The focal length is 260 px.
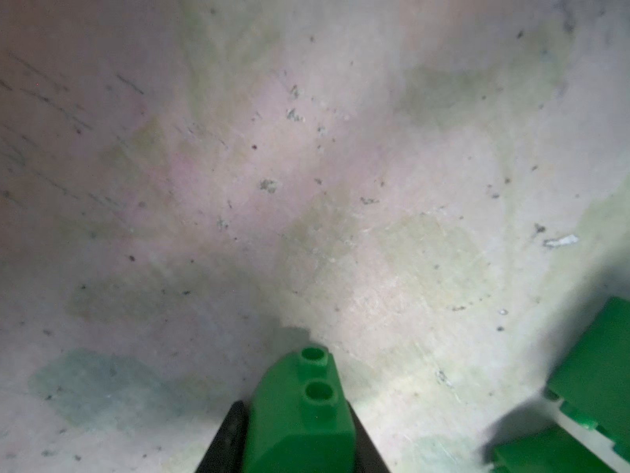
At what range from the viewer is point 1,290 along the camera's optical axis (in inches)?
2.67

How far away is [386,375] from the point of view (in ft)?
0.305

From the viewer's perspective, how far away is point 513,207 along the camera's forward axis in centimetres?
9.0

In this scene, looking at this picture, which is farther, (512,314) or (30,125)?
(512,314)

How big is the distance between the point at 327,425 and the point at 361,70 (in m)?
0.085

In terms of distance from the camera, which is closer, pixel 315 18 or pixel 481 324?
pixel 315 18

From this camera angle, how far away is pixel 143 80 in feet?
0.219

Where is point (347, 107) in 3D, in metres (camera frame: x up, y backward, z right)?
(0.033, -0.077, 0.008)

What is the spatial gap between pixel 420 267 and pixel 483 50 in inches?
2.29

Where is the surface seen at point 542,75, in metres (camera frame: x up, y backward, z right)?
(0.042, -0.084, 0.063)

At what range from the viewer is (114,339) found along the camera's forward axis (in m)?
0.076

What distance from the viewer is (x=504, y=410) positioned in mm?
104

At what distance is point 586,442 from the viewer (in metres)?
0.113

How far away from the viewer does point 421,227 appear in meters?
0.086

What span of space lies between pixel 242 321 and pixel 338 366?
0.036 metres

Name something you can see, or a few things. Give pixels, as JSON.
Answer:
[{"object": "green brick", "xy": [300, 414]}]
